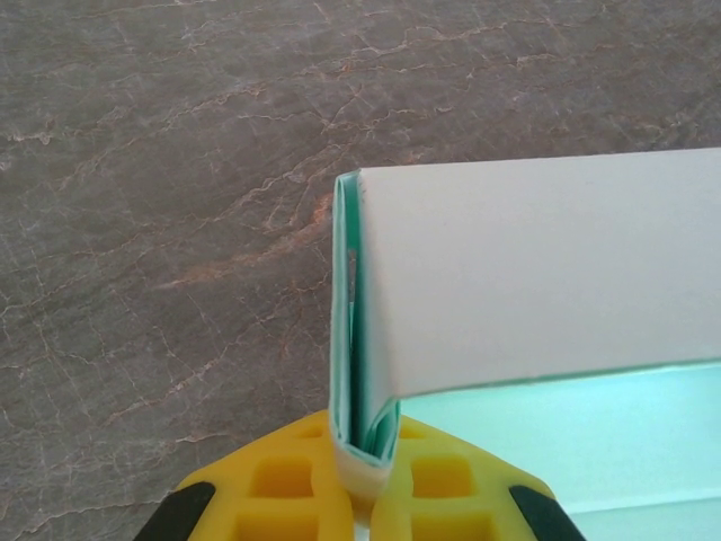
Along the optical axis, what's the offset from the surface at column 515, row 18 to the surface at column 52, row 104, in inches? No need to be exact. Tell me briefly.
-4 in.
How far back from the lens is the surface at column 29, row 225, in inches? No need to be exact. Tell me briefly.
Around 9 in.
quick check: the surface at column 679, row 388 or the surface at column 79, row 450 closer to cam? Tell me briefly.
The surface at column 679, row 388 is closest.
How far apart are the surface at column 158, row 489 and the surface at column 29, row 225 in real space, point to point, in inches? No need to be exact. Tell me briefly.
Best guess: 6 in.
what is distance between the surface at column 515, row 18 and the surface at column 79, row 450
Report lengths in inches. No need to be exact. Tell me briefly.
My estimate is 17 in.
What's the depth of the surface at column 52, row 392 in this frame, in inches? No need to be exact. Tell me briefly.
It's about 8 in away.
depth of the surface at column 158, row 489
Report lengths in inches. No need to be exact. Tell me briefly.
Looks like 8 in.
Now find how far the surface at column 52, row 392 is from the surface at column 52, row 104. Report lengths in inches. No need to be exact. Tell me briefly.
Roughly 7 in in a straight line.
